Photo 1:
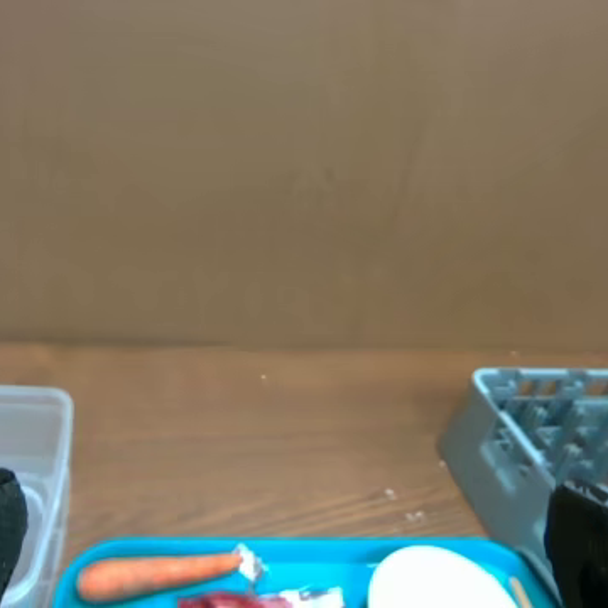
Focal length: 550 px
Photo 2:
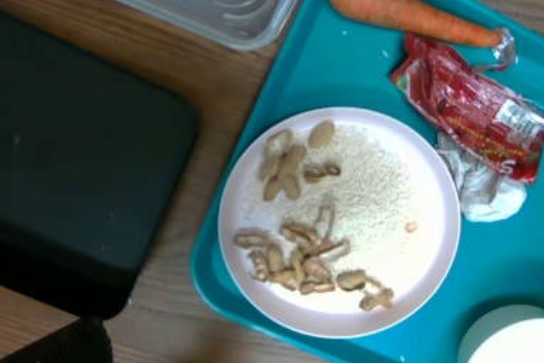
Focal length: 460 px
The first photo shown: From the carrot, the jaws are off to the right as seen in the photo.
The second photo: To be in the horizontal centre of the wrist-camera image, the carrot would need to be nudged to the left.
